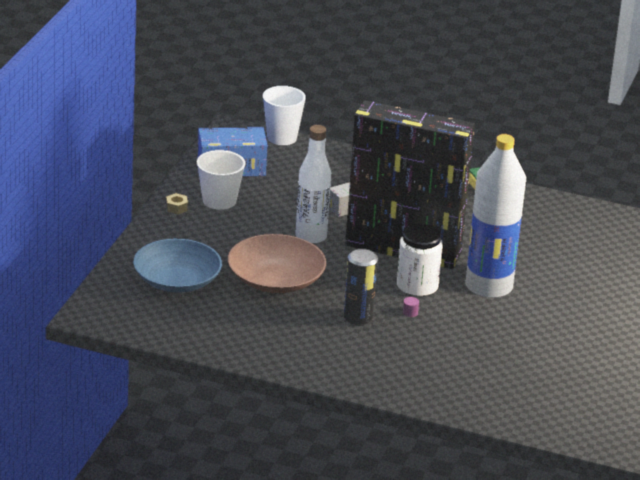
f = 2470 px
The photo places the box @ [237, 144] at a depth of 483 centimetres.
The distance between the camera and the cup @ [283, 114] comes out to 493 centimetres.
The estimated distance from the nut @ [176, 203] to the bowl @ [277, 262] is 26 centimetres.
